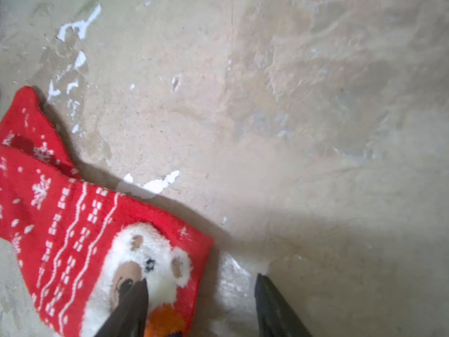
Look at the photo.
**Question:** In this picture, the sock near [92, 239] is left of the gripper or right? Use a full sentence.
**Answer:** Relative to the gripper, the sock near [92, 239] is on the left.

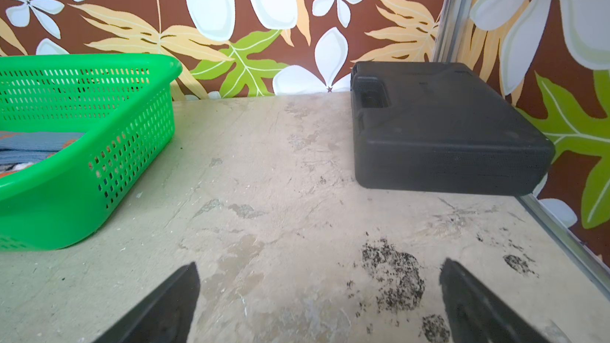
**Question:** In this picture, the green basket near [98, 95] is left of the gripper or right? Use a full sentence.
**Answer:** Relative to the gripper, the green basket near [98, 95] is on the left.

